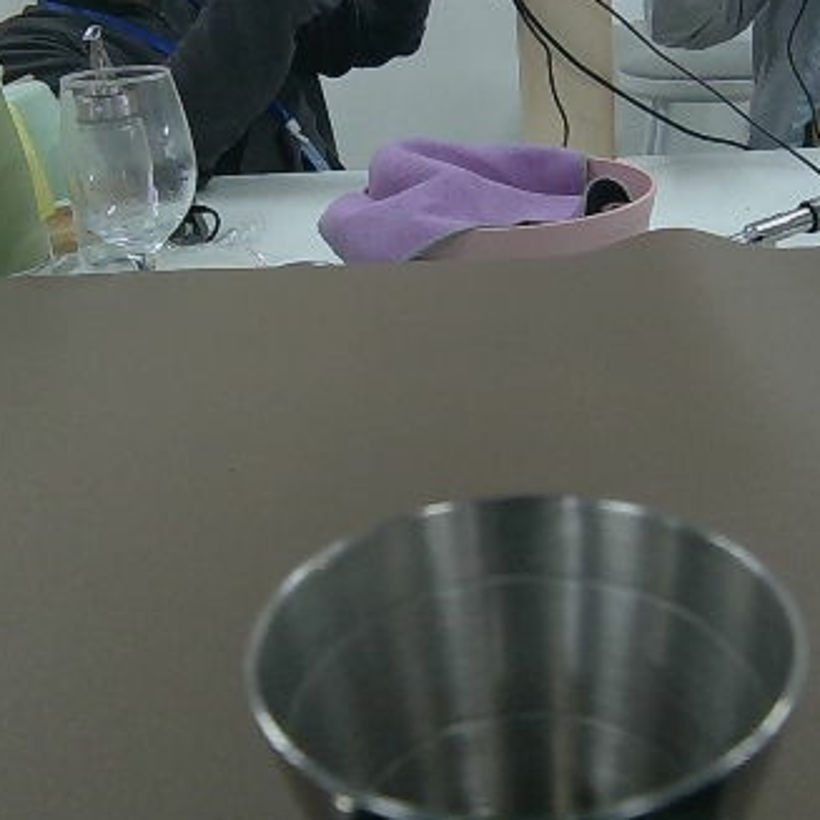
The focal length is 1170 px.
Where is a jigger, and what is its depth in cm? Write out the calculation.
Location: (525, 660)
Edges: (249, 683), (803, 683)
Span in the image = 803 - 249 = 554 px
Real span ~ 9.5 cm
Depth = focal length * real span / span in the image = 1170 * 9.5 / 554 = 20.1 cm
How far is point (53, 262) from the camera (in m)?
0.725
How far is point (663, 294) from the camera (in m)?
0.520
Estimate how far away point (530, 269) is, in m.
0.567
